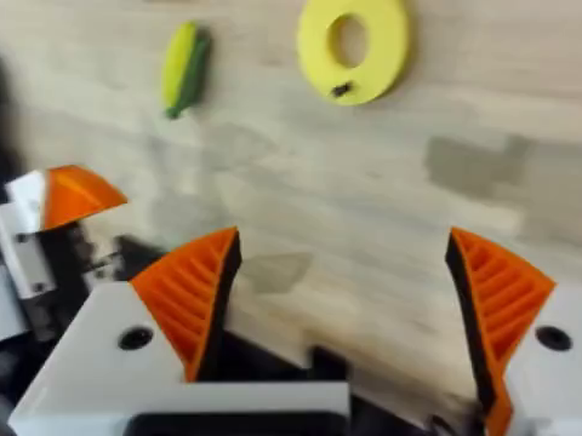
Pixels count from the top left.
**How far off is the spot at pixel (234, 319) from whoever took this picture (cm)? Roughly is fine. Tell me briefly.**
From the viewpoint of this photo, the spot at pixel (234, 319) is 55 cm away.

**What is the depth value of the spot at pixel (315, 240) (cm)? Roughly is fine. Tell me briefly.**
The spot at pixel (315, 240) sits 42 cm from the camera.

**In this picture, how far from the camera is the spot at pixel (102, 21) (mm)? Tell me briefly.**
In this image, the depth of the spot at pixel (102, 21) is roughly 500 mm.

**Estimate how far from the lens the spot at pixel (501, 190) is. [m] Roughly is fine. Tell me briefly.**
From where the picture was taken, the spot at pixel (501, 190) is about 0.30 m away.

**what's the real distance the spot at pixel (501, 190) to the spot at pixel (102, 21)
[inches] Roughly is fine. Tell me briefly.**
Between the spot at pixel (501, 190) and the spot at pixel (102, 21), the distance is 18 in.

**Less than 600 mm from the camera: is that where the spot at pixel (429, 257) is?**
yes

